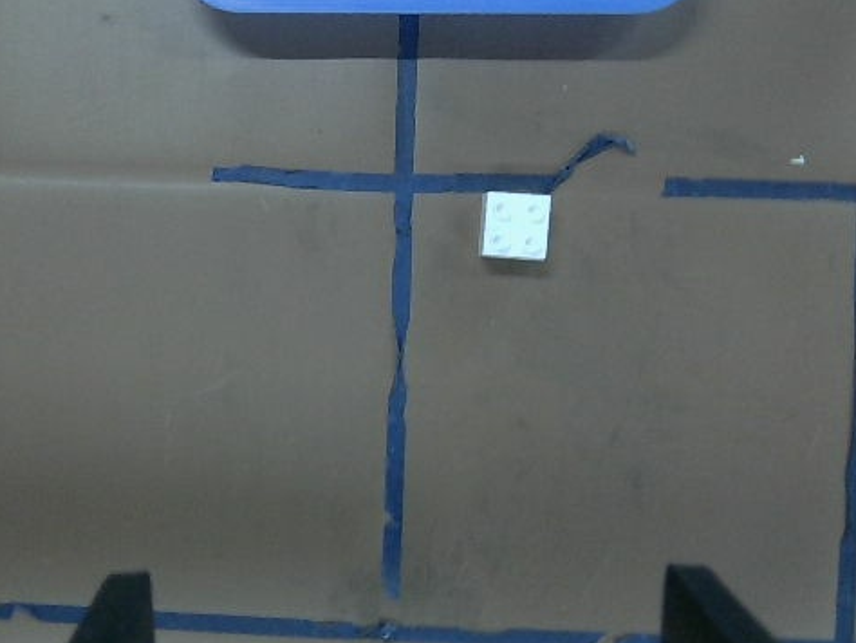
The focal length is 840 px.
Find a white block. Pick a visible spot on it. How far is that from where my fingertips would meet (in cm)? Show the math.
Where the fingertips would meet: pixel (404, 591), depth ≈ 16.0 cm
White block: pixel (515, 219), depth ≈ 41.9 cm
Ahead = object depth - fingertip depth = 41.9 - 16.0 = 25.9 cm
Right of the fingertips ≈ 7.5 cm
Down from the fingertips ≈ -9.3 cm
Straight-line distance = sqrt(ahead^2 + right^2 + down^2) = sqrt(25.9^2 + 7.5^2 + (-9.3)^2) = 28.5 cm
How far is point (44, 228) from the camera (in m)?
0.45
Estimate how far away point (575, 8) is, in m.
0.40
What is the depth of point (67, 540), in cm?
45.1
